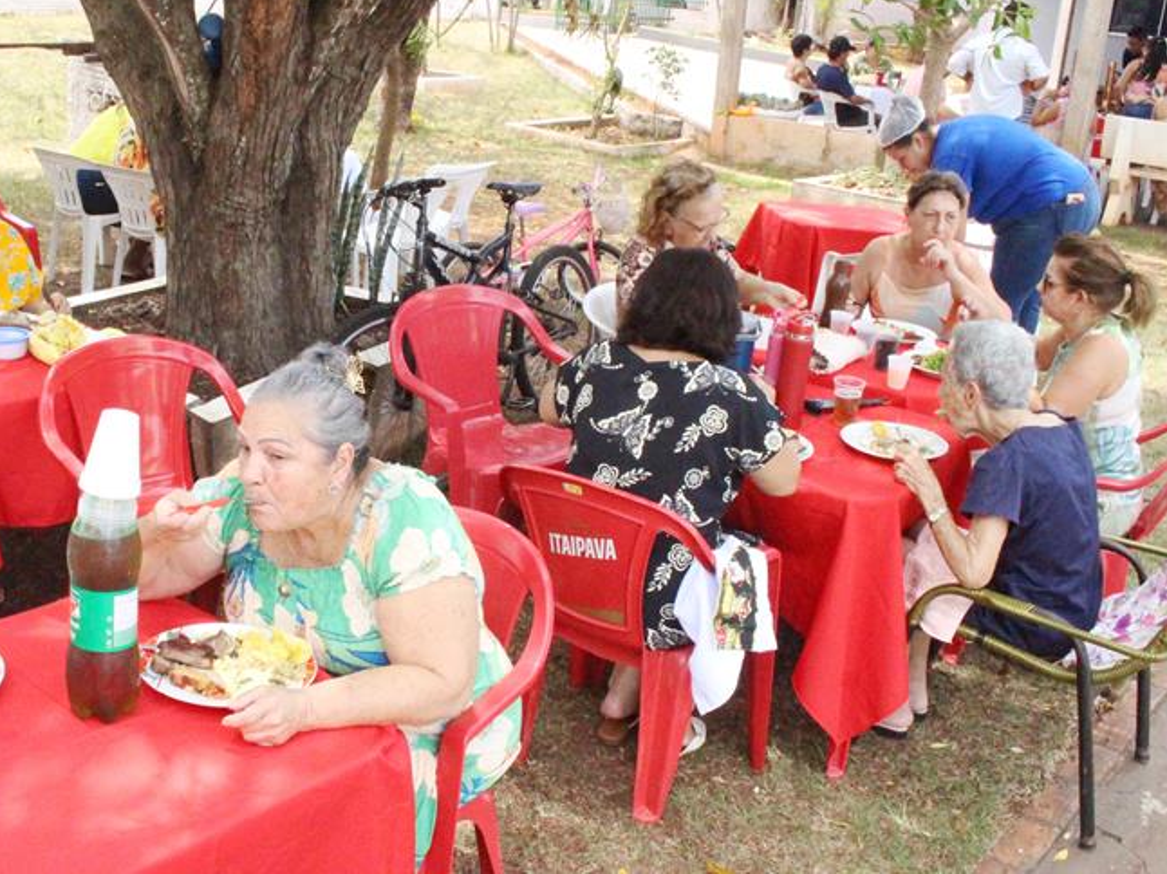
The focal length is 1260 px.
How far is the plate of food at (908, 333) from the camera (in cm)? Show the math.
Edges: (871, 323), (937, 342)
True size across the line of sight ≈ 25.2 cm
Size in pixels = √((937 − 871)² + (342 − 323)²) = 69 px
Depth = focal length × true size ÷ size in pixels = 1260 × 25.2 ÷ 69 = 460.2 cm
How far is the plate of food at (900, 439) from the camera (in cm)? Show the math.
Edges: (841, 440), (945, 440)
True size across the line of sight ≈ 30.2 cm
Size in pixels = 945 − 841 = 104 px
Depth = focal length × true size ÷ size in pixels = 1260 × 30.2 ÷ 104 = 365.9 cm
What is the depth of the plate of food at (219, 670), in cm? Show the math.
Edges: (143, 666), (318, 666)
True size across the line of sight ≈ 29.1 cm
Size in pixels = 318 − 143 = 175 px
Depth = focal length × true size ÷ size in pixels = 1260 × 29.1 ÷ 175 = 209.5 cm
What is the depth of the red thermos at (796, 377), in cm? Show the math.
Edges: (798, 312), (788, 428)
True size across the line of sight ≈ 34.1 cm
Size in pixels = √((798 − 788)² + (428 − 312)²) = 116 px
Depth = focal length × true size ÷ size in pixels = 1260 × 34.1 ÷ 116 = 370.4 cm
